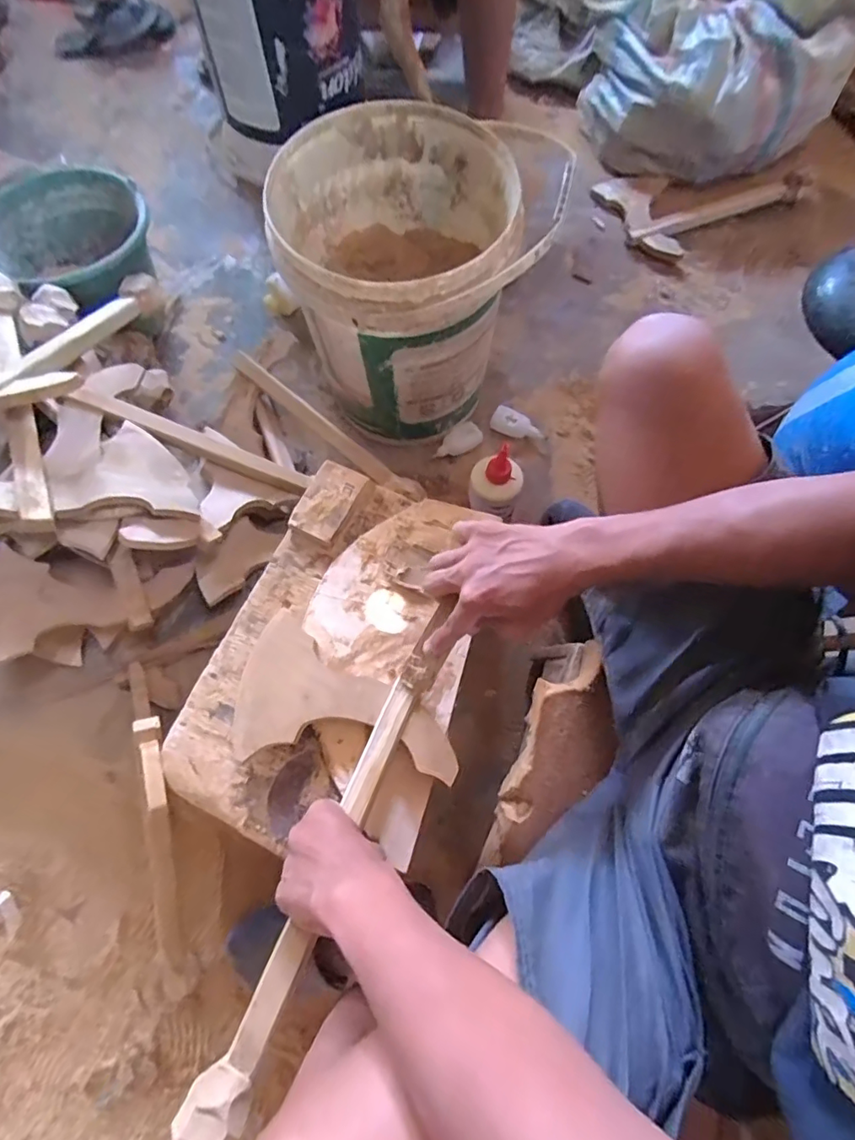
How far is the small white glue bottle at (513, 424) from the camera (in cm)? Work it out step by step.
Opposite edges: (493, 413), (544, 438)
Actual size ~ 9.6 cm
Size in the image = sqrt((544 - 493)**2 + (438 - 413)**2) = 57 px
Focal length ~ 510 px
Distance from the camera = focal length * actual size / size in the image = 510 * 9.6 / 57 = 85.9 cm
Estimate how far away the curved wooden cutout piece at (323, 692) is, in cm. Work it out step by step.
Opposite edges: (231, 728), (455, 755)
Actual size ~ 23.1 cm
Size in the image = sqrt((455 - 231)**2 + (755 - 728)**2) = 226 px
Distance from the camera = focal length * actual size / size in the image = 510 * 23.1 / 226 = 52.1 cm
